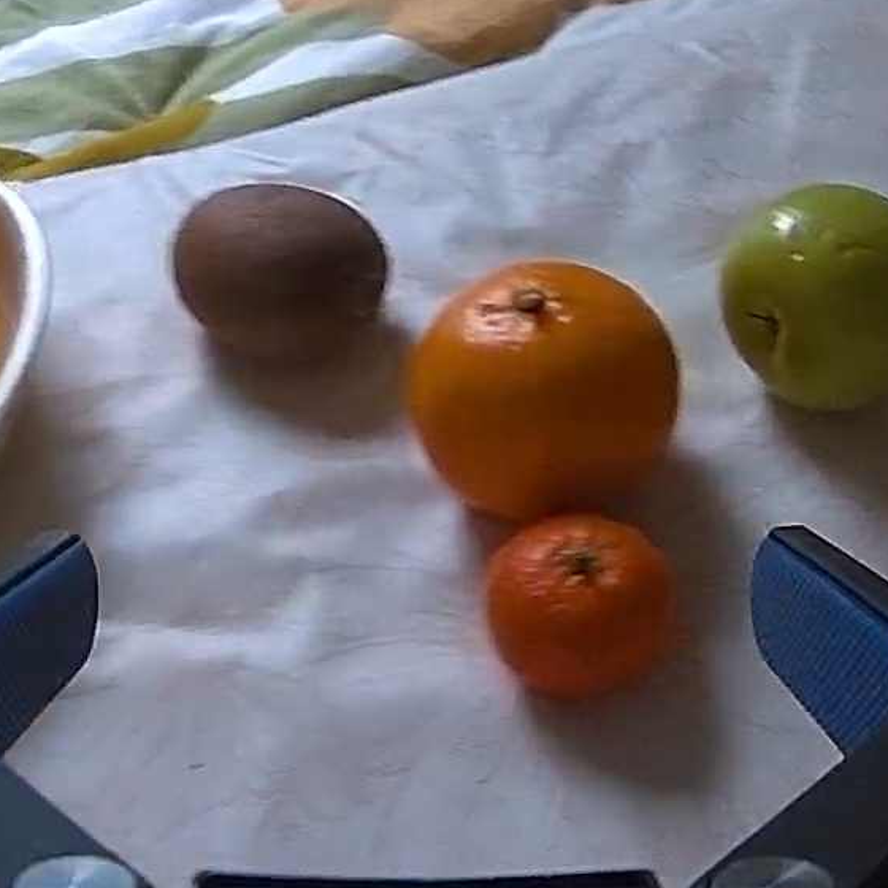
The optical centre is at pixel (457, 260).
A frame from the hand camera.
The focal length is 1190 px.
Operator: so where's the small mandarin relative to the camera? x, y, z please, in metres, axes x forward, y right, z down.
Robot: 0.219, 0.030, 0.061
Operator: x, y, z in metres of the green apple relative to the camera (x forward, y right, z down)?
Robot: 0.254, 0.092, 0.004
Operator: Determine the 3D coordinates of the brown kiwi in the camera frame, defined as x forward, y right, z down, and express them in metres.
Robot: 0.301, -0.037, -0.003
